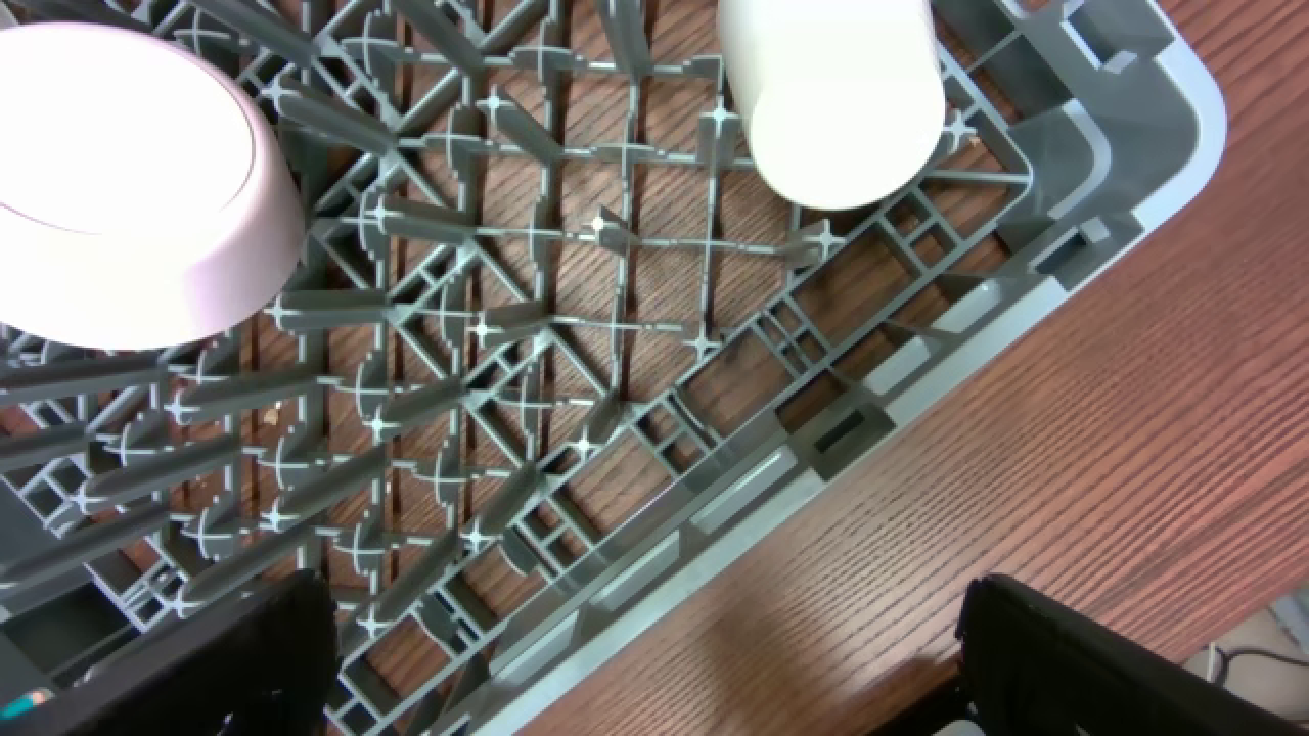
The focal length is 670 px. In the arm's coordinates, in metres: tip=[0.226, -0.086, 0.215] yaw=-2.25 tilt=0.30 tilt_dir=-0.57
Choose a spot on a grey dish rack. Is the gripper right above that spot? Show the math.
Grey dish rack: pixel (1101, 133)
Where the gripper would land: (667, 384)
Offset right in the picture ≈ 0.154 m
Offset up in the picture ≈ 0.099 m
Picture right, in the arm's axes = (cos(yaw), sin(yaw)) = (cos(-2.25), sin(-2.25)) = (-0.628, -0.778)
Picture up, in the arm's axes = (-sin(yaw), cos(yaw)) = (0.778, -0.628)
Move = offset right × picture right + offset up × picture up = 0.154 × (-0.628, -0.778) + 0.099 × (0.778, -0.628) = (-0.020, -0.182) m
Goal = tip + move = (0.226, -0.086) + (-0.020, -0.182) = (0.206, -0.268) m
Distance to move = √((-0.020)² + (-0.182)²) = 0.183 m
Lined up (within 0.02 m)? 0.183 ≥ 0.02, so no
